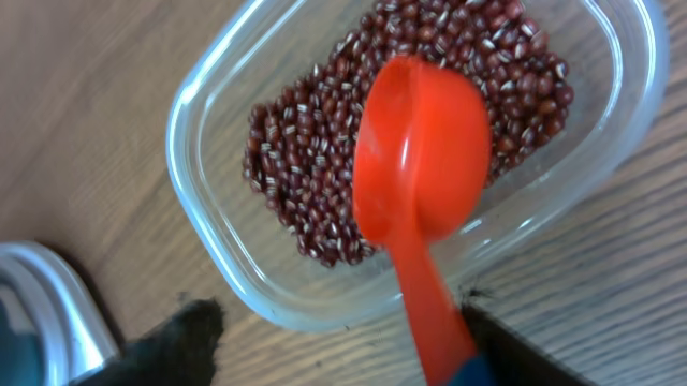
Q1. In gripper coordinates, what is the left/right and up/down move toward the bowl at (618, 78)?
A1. It's 11.8 centimeters right and 5.4 centimeters up.

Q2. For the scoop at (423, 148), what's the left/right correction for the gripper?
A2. About 2.2 centimeters right, I think.

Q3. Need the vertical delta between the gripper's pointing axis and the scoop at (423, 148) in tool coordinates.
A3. Go 4.3 centimeters up.

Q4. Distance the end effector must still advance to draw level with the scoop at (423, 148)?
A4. 1.7 centimeters from the fingertips.

